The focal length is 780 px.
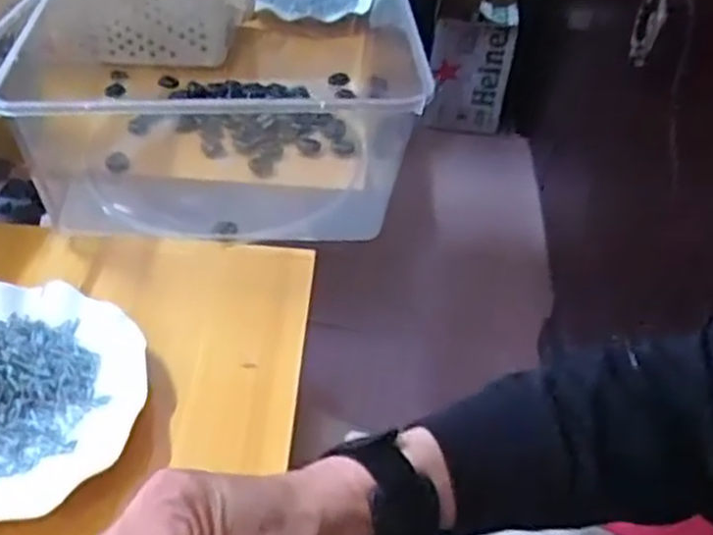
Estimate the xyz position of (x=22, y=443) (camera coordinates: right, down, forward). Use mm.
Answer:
(-204, 107, 448)

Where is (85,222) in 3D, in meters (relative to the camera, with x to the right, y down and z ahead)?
(-0.220, -0.036, 0.600)

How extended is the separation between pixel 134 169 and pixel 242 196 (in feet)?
0.340

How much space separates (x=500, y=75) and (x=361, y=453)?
1.399 meters

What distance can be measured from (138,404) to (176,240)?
0.580 feet

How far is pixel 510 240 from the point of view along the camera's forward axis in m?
1.624

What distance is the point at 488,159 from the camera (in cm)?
162.3

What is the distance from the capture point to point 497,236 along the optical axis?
1.619m

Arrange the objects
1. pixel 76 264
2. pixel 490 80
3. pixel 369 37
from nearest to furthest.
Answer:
pixel 76 264, pixel 369 37, pixel 490 80

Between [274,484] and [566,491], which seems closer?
[274,484]

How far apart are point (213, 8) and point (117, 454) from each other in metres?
0.493

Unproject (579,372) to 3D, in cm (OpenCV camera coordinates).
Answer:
(10.9, 5.3, 42.5)

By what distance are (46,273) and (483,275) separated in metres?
1.116

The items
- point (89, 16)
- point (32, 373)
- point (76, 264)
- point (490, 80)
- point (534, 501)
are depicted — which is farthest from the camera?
point (490, 80)

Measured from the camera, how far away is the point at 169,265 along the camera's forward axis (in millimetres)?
603

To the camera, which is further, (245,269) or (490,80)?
(490,80)

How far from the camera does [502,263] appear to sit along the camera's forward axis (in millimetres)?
1617

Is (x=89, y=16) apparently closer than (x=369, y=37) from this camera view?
Yes

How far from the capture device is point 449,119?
166.3cm

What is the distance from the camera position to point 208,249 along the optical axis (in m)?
0.604

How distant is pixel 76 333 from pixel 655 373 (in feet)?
1.138

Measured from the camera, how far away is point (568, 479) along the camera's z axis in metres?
0.420

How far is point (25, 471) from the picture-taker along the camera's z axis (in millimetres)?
437
